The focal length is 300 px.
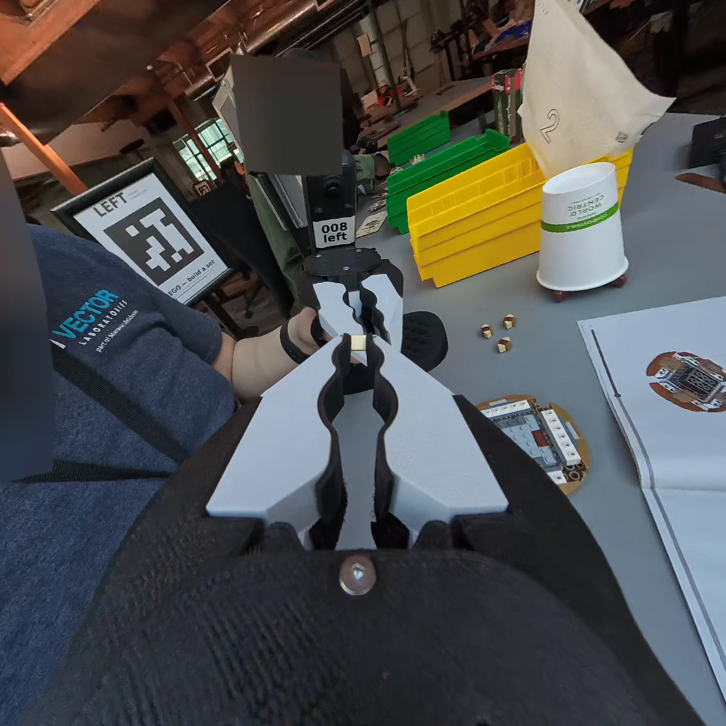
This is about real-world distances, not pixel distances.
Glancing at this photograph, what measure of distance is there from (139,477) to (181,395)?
84mm

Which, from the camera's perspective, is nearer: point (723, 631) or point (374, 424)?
point (723, 631)

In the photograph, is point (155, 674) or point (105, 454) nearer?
point (155, 674)

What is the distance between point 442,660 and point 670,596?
0.236 meters

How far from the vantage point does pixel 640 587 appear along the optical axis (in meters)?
0.184

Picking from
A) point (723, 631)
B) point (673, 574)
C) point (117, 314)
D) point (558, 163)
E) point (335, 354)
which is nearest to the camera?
point (335, 354)

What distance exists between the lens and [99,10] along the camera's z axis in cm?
358.9

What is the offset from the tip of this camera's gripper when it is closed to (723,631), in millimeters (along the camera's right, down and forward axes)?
(191, 155, 7)

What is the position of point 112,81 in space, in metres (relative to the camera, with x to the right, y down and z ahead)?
(-3.294, -3.697, 4.005)

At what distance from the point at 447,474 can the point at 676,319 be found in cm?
36.9

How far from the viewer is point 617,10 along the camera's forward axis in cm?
211.7

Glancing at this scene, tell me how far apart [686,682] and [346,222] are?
0.366m

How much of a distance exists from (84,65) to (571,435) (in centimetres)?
645.1

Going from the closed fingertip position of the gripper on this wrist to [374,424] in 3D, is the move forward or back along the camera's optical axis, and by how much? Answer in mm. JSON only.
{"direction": "forward", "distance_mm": 213}

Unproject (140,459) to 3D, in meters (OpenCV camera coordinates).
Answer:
(-0.181, 0.078, 0.247)

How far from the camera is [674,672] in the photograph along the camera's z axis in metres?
0.159

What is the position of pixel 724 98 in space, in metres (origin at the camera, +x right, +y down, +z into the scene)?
(2.393, -1.752, 2.015)

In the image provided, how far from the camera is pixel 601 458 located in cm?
24.1

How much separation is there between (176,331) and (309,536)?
28.6 centimetres

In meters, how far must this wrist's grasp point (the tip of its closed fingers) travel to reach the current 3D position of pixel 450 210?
0.567

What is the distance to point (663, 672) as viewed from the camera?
0.142ft

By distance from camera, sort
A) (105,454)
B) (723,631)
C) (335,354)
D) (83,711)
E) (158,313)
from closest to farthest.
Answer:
(83,711) → (335,354) → (723,631) → (105,454) → (158,313)

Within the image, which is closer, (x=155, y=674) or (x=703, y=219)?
(x=155, y=674)

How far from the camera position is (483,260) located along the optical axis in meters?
0.479

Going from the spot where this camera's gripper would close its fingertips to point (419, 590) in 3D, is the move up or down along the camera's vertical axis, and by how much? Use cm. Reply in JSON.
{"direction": "down", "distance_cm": 4.9}

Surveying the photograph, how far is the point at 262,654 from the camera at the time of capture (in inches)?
1.65

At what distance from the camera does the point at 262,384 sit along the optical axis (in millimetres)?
439
